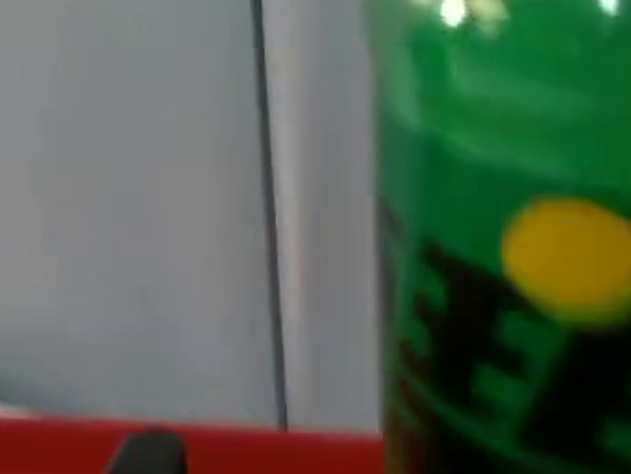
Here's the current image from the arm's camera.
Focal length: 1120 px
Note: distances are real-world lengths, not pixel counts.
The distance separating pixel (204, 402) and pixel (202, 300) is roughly 3.6 cm.
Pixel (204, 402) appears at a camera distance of 34.5 cm.
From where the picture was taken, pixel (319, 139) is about 29.0 cm away.
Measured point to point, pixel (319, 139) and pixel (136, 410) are 12.0 cm apart.
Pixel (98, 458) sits 30.3 cm from the camera.
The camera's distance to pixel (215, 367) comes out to 33.7 cm.
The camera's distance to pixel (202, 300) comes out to 32.9 cm.
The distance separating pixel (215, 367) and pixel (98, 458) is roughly 4.9 cm.
